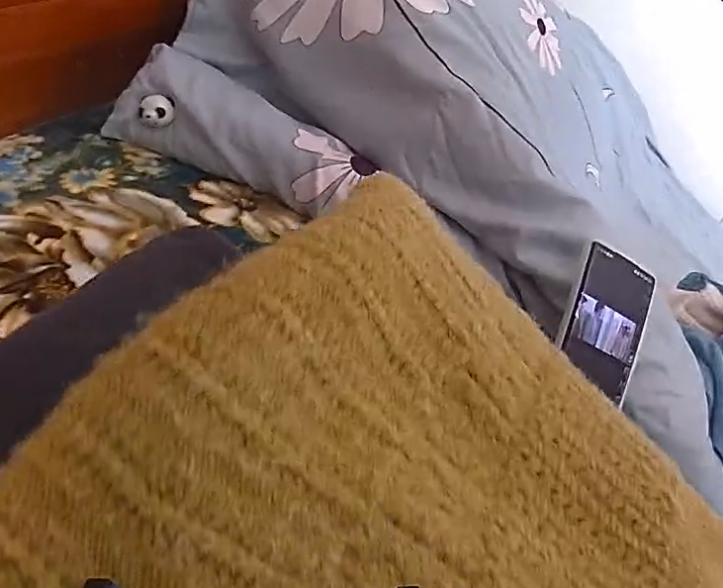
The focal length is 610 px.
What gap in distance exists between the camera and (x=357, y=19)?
19.53 inches

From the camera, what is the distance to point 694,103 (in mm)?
1544

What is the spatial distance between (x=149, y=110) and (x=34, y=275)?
224mm

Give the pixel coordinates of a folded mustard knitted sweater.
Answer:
(335,453)

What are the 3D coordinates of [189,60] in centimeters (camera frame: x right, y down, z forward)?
(-14.3, -21.7, 50.8)

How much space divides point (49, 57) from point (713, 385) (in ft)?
2.205

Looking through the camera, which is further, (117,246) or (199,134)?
(199,134)

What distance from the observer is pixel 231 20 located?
52.1 cm

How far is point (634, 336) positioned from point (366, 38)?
32.2cm

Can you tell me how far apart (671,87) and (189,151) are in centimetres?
158.1

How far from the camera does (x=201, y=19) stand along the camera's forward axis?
0.521 meters

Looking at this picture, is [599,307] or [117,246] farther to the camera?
[599,307]

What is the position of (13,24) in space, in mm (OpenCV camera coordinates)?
(-254, -231, 391)

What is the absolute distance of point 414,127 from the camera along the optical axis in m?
0.492

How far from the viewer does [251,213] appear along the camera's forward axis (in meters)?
0.486

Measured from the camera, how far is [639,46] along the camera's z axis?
5.085 feet

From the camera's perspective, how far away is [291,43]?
516mm

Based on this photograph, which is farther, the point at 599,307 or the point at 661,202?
the point at 661,202
